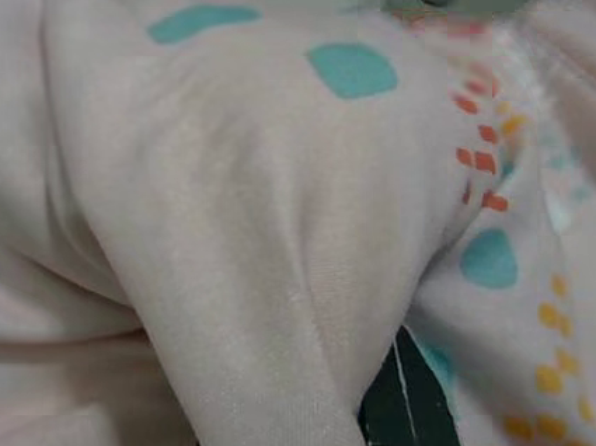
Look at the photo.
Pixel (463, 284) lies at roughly 0.10 metres from the camera.
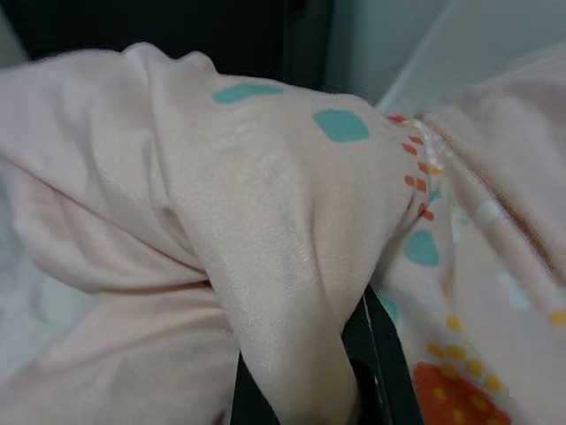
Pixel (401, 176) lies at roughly 0.09 metres from the camera.
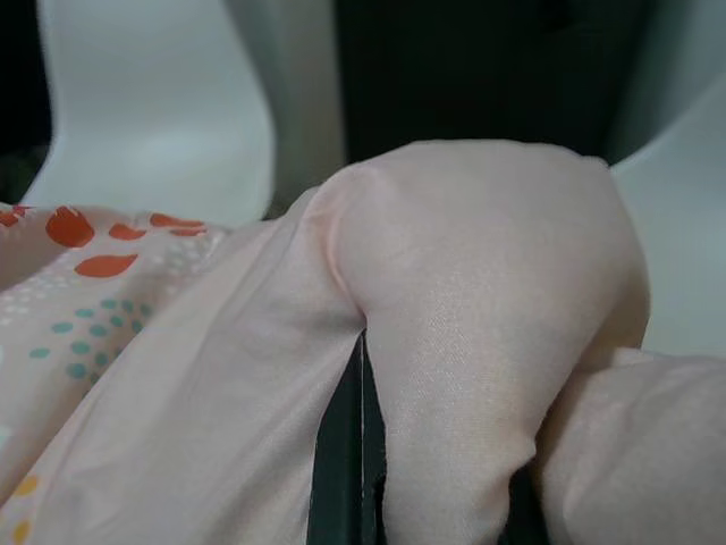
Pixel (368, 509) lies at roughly 0.06 metres from the camera.
